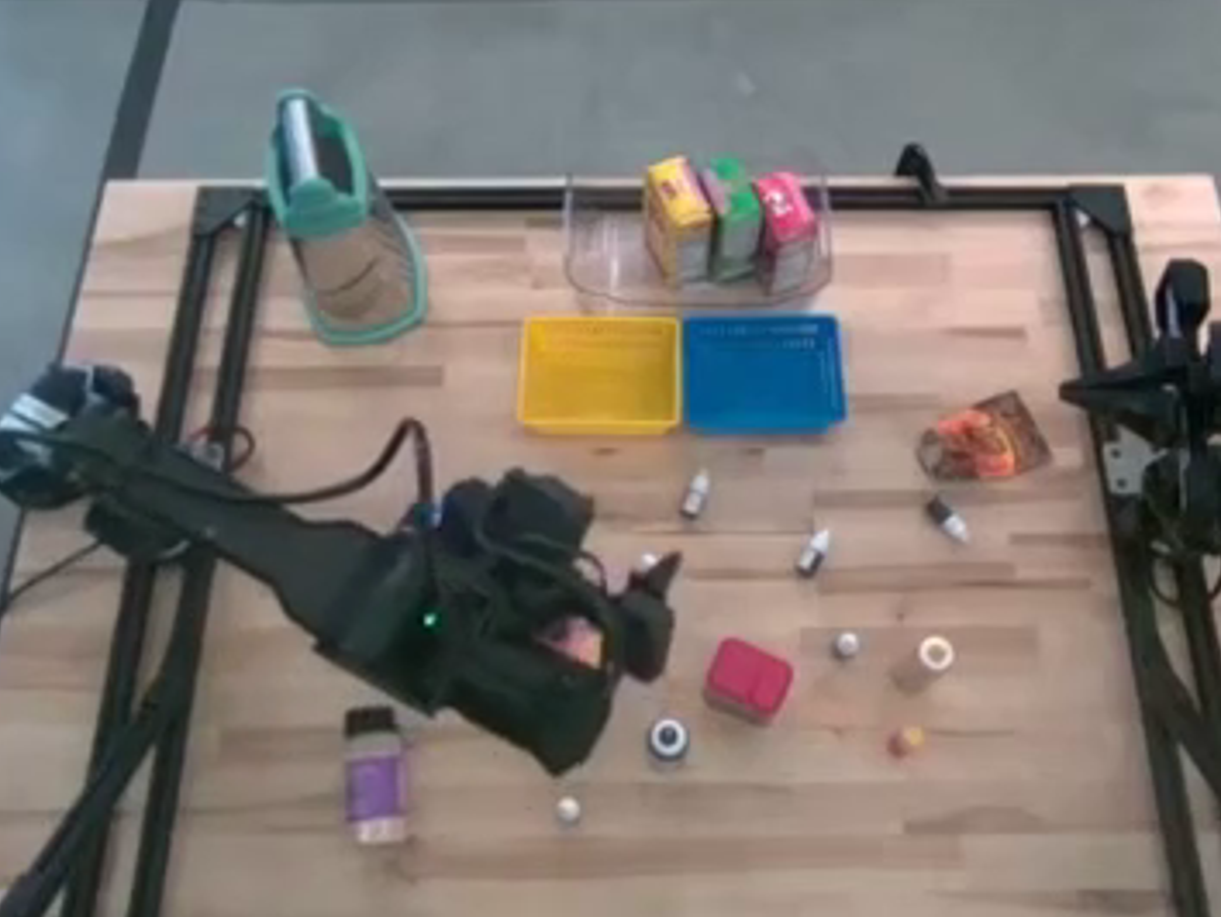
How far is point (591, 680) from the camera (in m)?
0.599
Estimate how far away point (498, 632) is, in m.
0.615
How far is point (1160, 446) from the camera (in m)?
0.762
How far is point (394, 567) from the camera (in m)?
0.584
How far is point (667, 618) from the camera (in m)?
0.664
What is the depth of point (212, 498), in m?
0.602
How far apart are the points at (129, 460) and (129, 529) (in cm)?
30.8
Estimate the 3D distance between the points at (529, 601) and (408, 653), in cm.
7.7
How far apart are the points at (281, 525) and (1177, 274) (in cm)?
61.6
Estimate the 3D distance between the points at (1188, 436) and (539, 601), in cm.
45.4
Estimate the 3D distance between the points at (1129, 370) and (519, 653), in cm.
46.8
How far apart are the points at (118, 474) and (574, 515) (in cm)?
25.5
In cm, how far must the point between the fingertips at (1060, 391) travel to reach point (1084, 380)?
1.8
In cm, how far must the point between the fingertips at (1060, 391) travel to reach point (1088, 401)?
2.2
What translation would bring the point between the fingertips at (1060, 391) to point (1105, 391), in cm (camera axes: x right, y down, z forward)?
3.2, 0.0, -0.2
